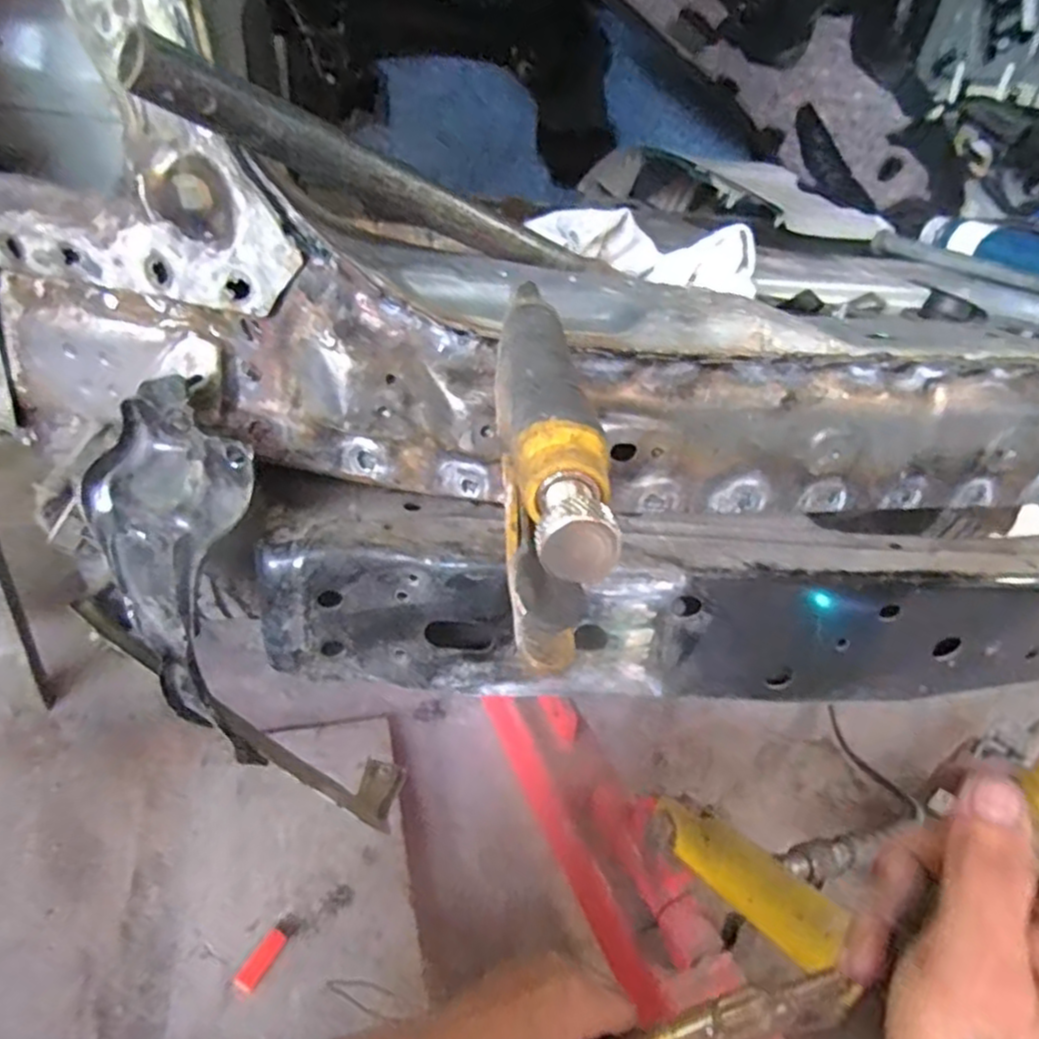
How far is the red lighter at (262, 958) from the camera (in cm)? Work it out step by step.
Opposite edges: (294, 916), (238, 990)
Physical size ~ 11.4 cm
Size in pixels = sqrt((294 - 238)**2 + (990 - 916)**2) = 93 px
Focal length ~ 680 px
Distance = focal length * physical size / size in pixels = 680 * 11.4 / 93 = 83.4 cm
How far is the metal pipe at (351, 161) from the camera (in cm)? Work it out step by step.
Opposite edges: (132, 35), (599, 272)
Physical size ~ 28.3 cm
Size in pixels = sqrt((599 - 132)**2 + (272 - 35)**2) = 524 px
Distance = focal length * physical size / size in pixels = 680 * 28.3 / 524 = 36.7 cm
